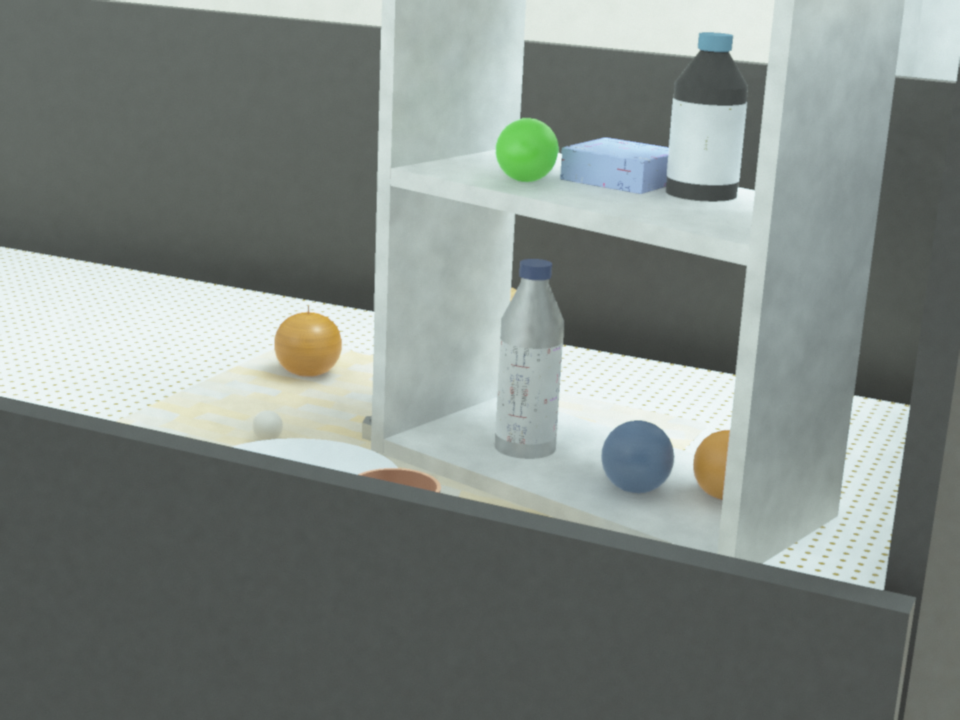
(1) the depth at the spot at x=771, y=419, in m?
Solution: 1.24 meters
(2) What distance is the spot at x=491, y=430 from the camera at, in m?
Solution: 1.52 meters
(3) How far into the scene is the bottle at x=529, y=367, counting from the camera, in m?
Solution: 1.43 meters
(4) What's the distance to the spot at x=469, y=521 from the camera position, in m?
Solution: 0.84 meters
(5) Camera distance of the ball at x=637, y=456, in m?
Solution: 1.35 meters
